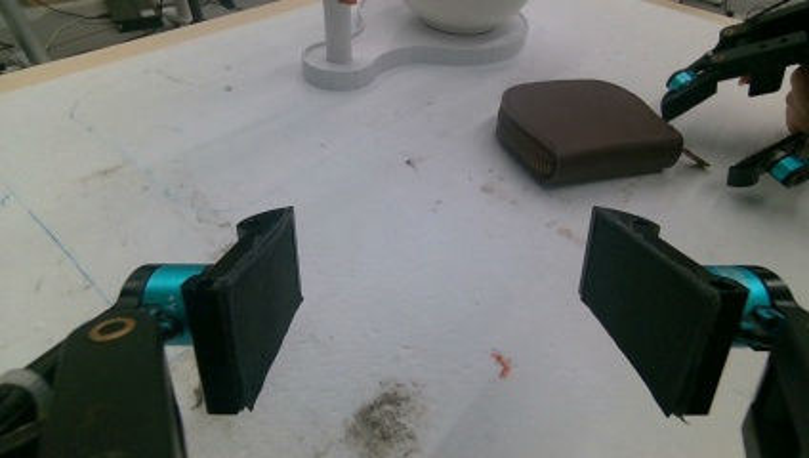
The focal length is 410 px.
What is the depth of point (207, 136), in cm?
26.2
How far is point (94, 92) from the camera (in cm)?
28.7
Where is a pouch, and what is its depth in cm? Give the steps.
Pixel: (582, 132)
Edges: (497, 132), (678, 132)
Apparent size = 678 − 497 = 181 px
Real size ≈ 11.5 cm
Depth = focal length × real size / apparent size = 410 × 11.5 / 181 = 26.0 cm
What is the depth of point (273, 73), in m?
0.329
